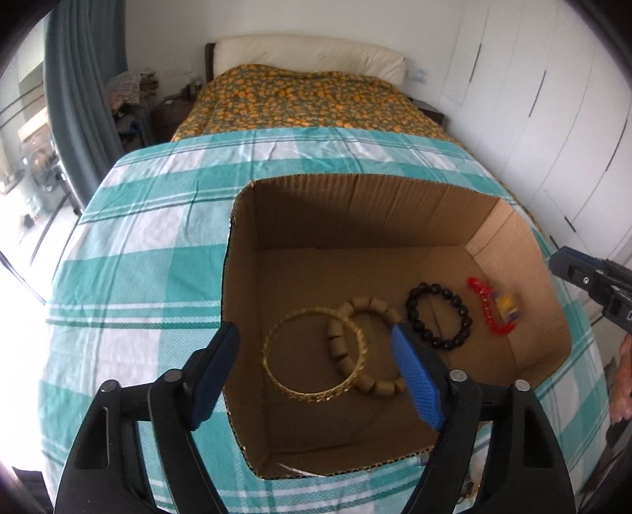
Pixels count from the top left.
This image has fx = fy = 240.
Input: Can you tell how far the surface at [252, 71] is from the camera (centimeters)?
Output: 136.1 centimeters.
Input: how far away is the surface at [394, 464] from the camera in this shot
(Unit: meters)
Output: The depth is 0.141 meters.
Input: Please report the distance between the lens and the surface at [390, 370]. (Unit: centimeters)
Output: It's 18.9 centimeters away.
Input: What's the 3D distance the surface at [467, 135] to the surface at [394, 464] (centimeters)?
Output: Somewhere around 266.9 centimeters.
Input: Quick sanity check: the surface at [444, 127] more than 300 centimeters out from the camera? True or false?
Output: False
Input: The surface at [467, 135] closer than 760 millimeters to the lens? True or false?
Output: False
